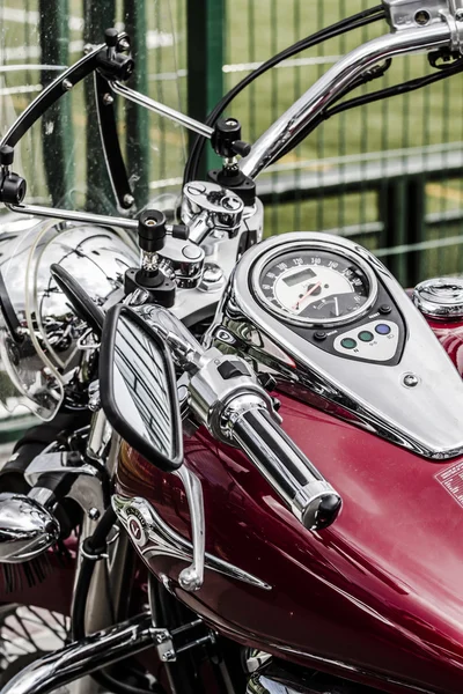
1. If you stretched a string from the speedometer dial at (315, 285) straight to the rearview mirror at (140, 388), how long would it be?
roughly 26 cm
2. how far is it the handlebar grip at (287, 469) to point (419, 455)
roughly 18 cm
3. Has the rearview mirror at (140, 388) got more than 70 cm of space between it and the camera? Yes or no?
yes
